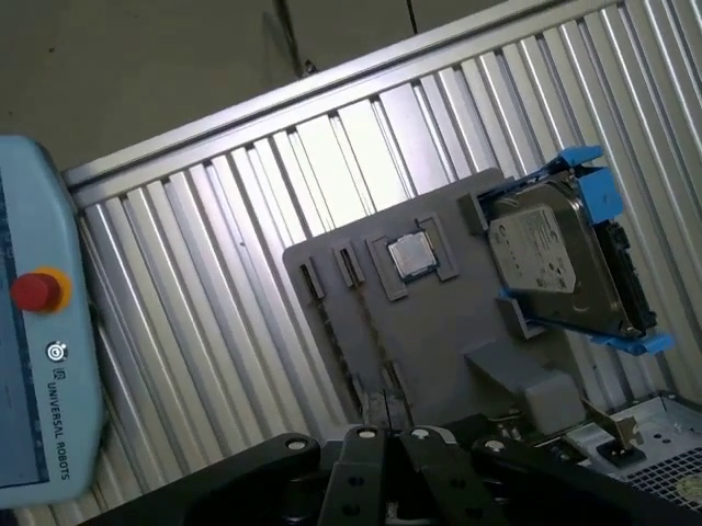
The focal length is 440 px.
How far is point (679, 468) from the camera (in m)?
0.312
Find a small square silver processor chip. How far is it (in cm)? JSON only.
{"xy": [412, 256], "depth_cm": 36.5}
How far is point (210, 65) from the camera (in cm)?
103.2
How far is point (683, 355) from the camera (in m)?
0.390
